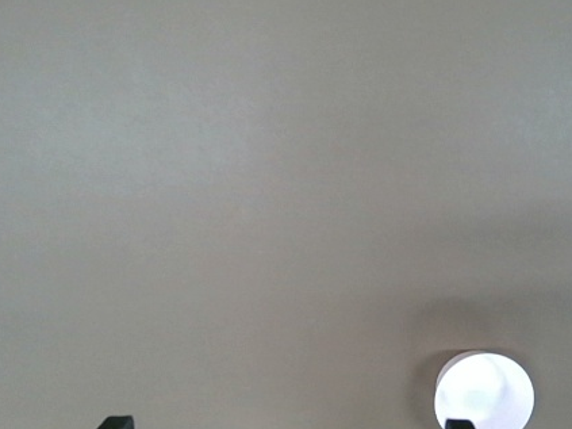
The spot at (486, 187) has a depth from the camera of 61.4 cm.
The spot at (455, 228) and the spot at (281, 19) are 31.5 cm apart.
Measured from the camera, the spot at (548, 12) is 59.2 cm away.
Relative to the camera, the spot at (377, 303) sits at a depth of 63.5 cm.
The estimated depth of the spot at (455, 228) from the camera is 62.1 cm.
In this image, the depth of the spot at (281, 19) is roughly 61.2 cm.
